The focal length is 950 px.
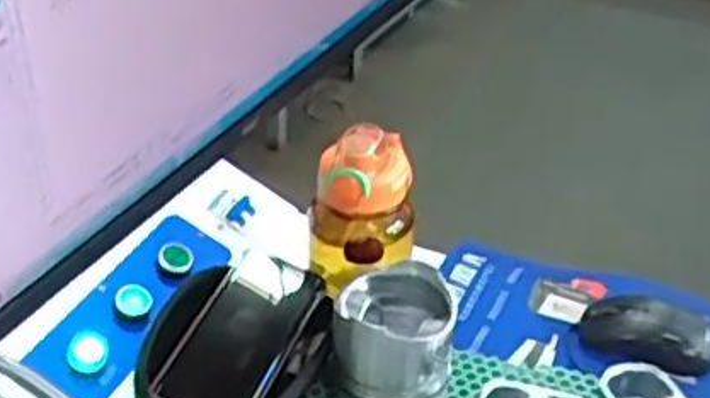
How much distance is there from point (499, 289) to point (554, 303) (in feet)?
0.16

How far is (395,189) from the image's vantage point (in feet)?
2.39

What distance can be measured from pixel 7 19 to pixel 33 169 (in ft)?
0.26

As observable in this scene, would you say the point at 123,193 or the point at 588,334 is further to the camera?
the point at 588,334

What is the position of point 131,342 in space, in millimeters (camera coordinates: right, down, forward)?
(-172, 111, 733)

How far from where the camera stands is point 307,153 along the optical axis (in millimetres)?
2086

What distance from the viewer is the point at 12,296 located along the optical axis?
0.47m

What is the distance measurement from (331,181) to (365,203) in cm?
3.2

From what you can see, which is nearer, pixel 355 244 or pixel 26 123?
pixel 26 123

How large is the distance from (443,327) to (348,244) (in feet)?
0.36

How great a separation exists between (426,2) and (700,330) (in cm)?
185.3

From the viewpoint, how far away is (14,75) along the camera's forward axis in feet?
1.37

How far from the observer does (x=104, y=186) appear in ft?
1.66

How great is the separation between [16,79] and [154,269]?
38.6cm

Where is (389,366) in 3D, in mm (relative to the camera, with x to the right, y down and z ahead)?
(24, 117, 665)

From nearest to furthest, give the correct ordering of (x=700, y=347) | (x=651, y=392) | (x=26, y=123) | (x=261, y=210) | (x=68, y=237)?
1. (x=26, y=123)
2. (x=68, y=237)
3. (x=651, y=392)
4. (x=700, y=347)
5. (x=261, y=210)

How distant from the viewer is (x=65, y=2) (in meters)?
0.43

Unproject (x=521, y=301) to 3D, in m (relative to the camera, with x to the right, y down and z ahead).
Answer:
(0.145, 0.089, 0.822)

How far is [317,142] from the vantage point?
6.846 ft

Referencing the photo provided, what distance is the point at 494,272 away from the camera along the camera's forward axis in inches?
33.98

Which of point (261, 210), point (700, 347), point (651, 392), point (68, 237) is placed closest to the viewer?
point (68, 237)

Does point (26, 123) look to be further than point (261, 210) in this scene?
No

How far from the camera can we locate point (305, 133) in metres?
2.09
